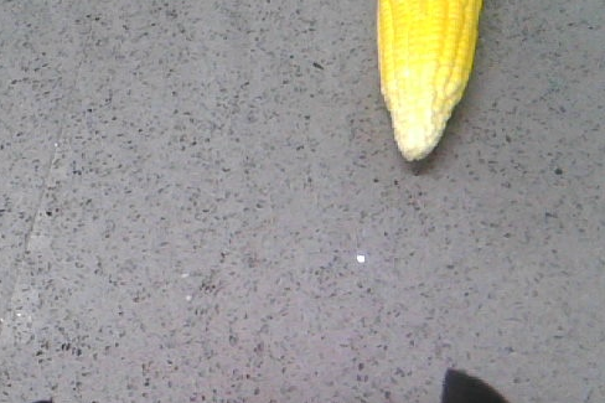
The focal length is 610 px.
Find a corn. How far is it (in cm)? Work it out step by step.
Pixel: (424, 58)
Endpoints: (379, 76), (470, 76)
Apparent span = 470 - 379 = 91 px
Actual span ≈ 4.0 cm
Depth = focal length · actual span / apparent span = 610 · 4.0 / 91 = 26.8 cm
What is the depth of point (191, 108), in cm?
30.9
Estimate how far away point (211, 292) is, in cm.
26.4
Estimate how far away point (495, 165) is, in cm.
28.9
